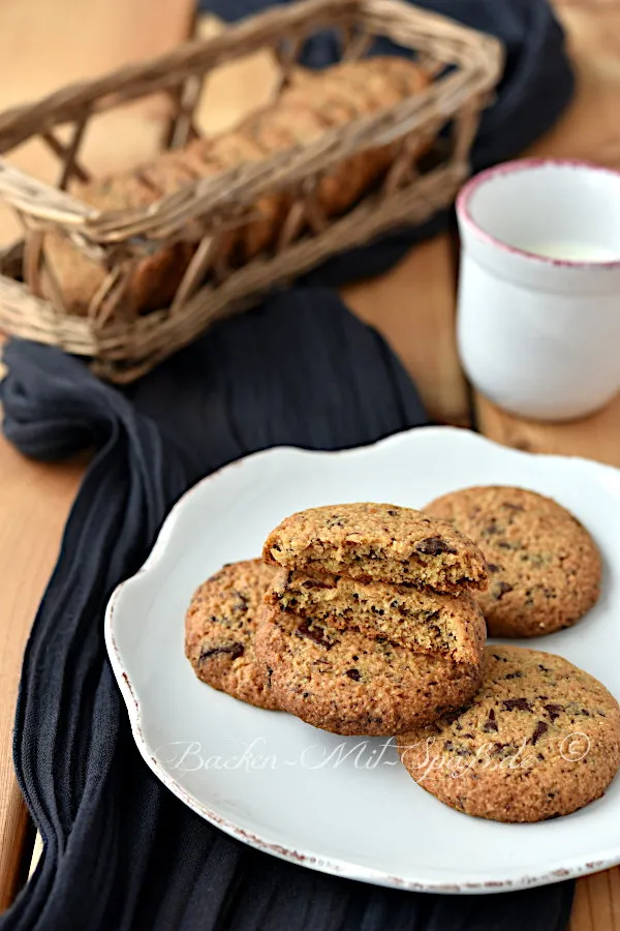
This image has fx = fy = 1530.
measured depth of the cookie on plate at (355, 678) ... 478 mm
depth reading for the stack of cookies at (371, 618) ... 491 mm
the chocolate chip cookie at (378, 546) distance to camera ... 482 mm
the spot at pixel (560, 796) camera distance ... 460 mm
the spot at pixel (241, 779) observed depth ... 475 mm
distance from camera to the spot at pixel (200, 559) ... 547 mm
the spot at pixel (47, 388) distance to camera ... 615 mm
